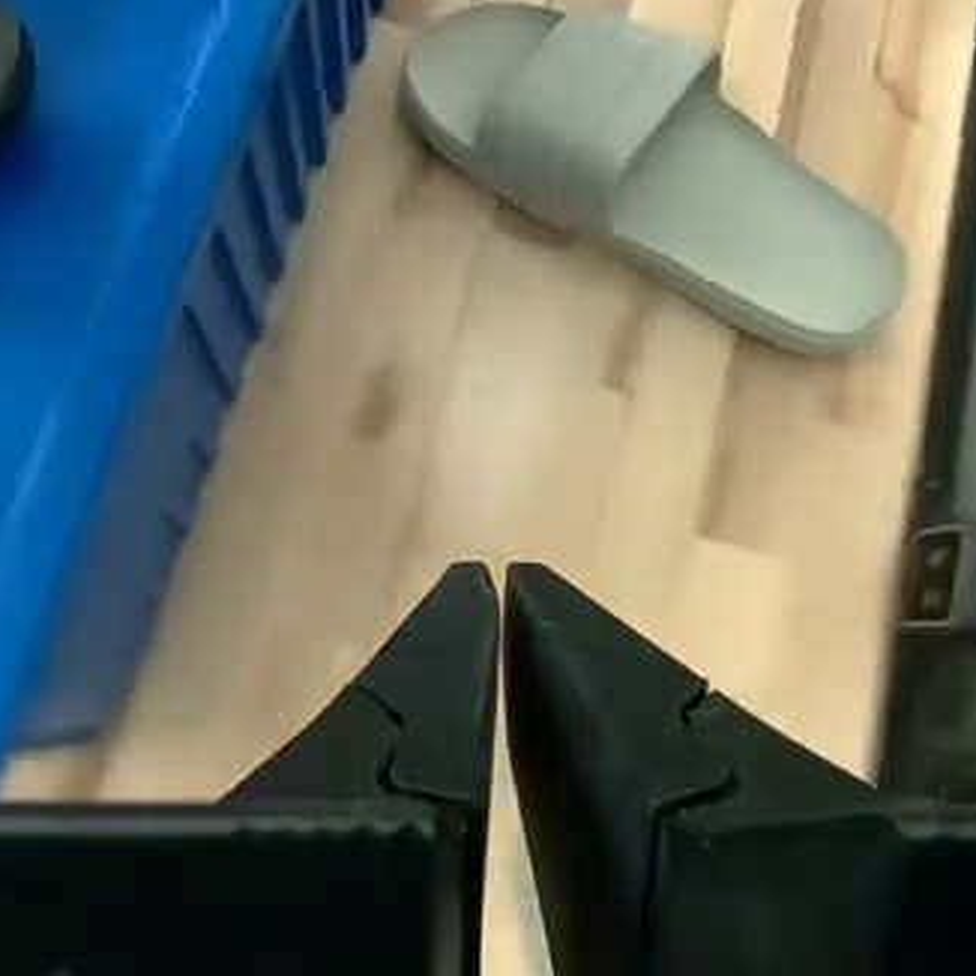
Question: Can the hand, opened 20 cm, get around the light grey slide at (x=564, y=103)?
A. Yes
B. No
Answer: A.

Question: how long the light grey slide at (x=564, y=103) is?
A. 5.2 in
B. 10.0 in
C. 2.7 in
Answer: B.

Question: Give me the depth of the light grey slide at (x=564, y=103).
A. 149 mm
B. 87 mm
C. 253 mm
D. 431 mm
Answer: D.

